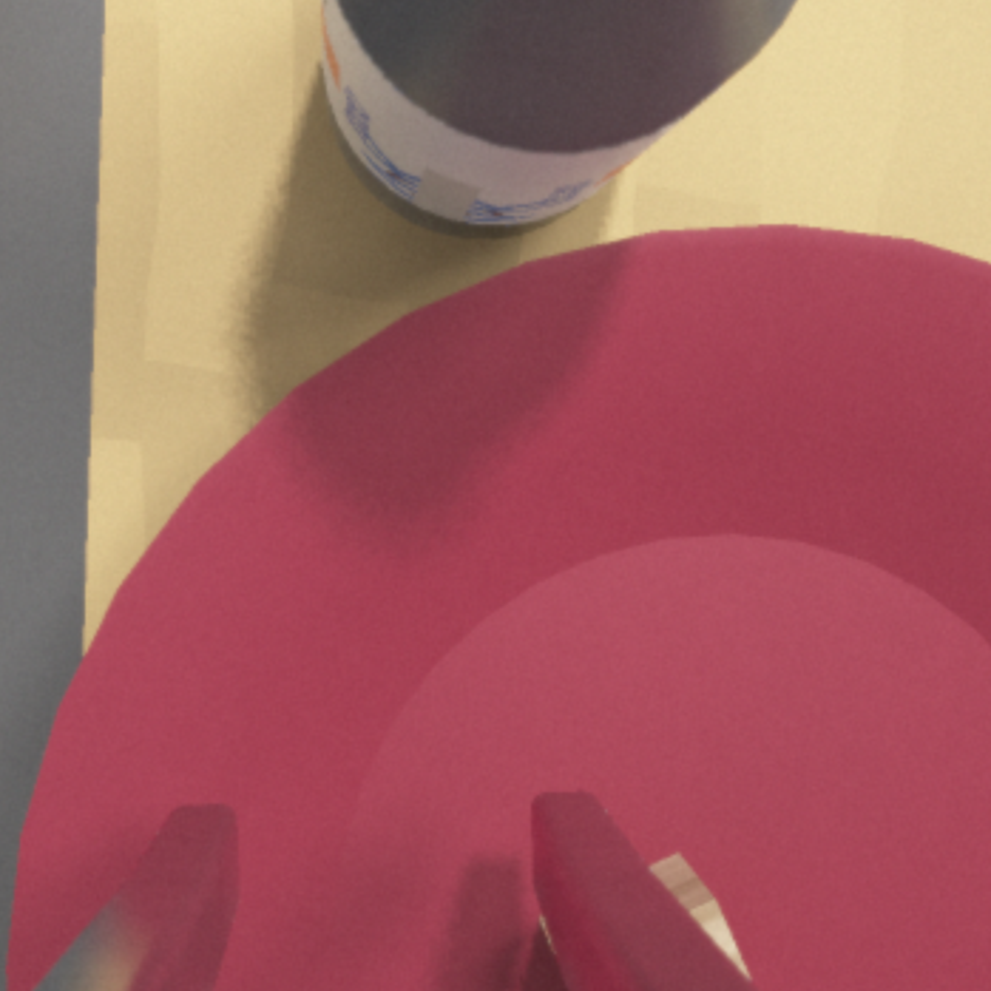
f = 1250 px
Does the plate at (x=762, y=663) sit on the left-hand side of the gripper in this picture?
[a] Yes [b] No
[b]
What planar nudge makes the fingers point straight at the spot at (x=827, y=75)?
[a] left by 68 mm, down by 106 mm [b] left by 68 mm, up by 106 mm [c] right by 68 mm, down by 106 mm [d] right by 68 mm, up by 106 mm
[d]
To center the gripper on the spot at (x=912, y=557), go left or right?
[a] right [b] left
[a]
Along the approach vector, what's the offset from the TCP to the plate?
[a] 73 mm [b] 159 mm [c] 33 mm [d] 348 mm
[c]
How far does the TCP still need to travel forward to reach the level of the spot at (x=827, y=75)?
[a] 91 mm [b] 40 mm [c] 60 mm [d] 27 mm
[b]
